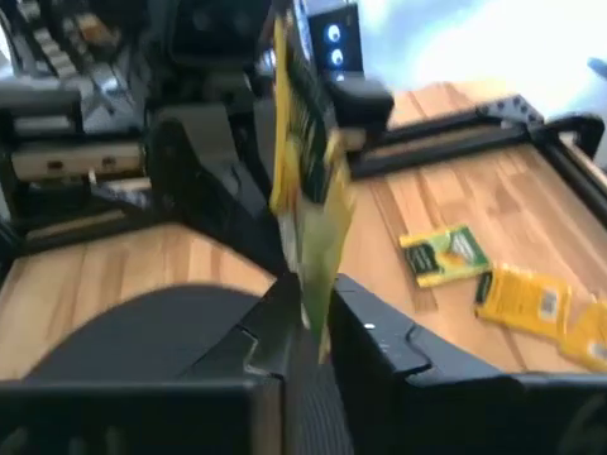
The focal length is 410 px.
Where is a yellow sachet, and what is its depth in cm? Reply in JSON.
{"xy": [524, 297], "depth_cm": 37.7}
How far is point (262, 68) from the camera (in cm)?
19.5
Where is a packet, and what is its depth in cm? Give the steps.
Location: (444, 257)
Edges: (407, 263), (478, 245)
Size in pixels = sqrt((478 - 407)**2 + (263 - 245)**2) = 73 px
Real size ~ 7.6 cm
Distance from the camera = focal length * real size / size in pixels = 410 * 7.6 / 73 = 42.7 cm
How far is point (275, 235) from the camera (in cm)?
14.8
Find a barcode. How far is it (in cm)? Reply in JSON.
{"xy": [602, 353], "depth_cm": 33.0}
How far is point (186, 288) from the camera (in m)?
0.482
